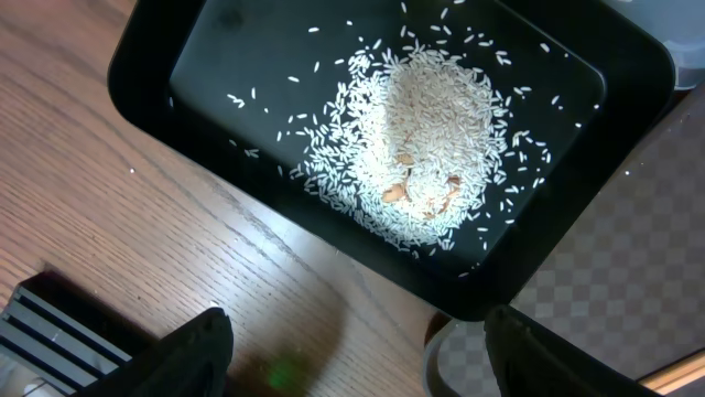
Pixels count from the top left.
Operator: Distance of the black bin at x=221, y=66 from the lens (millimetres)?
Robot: 233
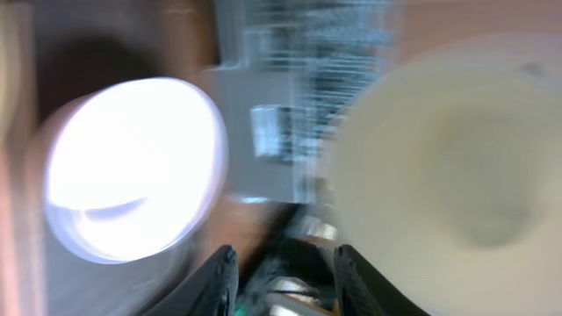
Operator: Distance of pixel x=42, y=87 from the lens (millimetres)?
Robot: 162
